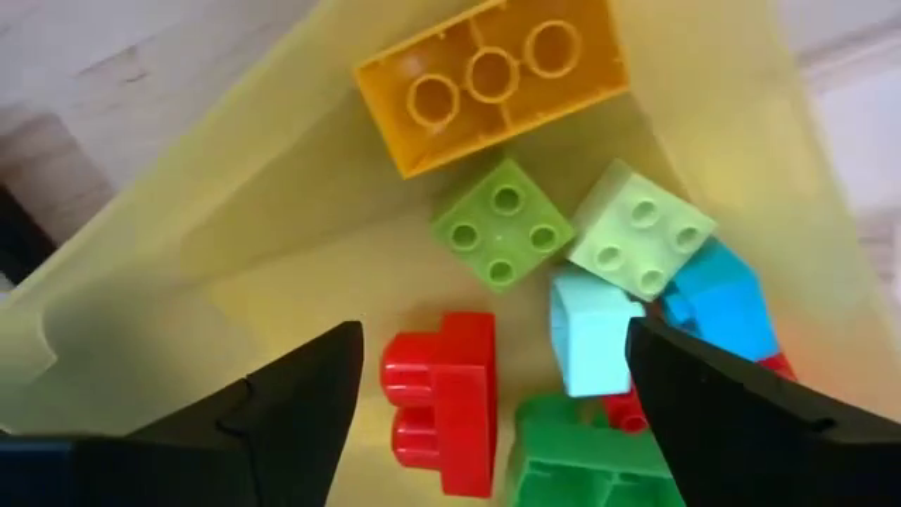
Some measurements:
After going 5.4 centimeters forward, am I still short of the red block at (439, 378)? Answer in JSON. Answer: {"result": false}
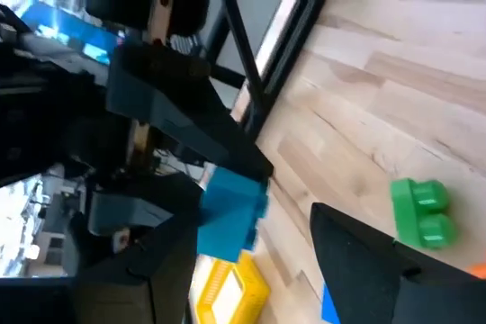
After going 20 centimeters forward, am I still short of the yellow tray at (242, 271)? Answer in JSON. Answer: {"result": true}
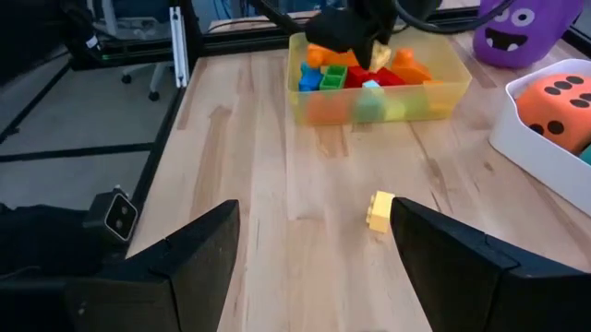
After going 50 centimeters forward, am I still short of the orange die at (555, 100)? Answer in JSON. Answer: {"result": false}
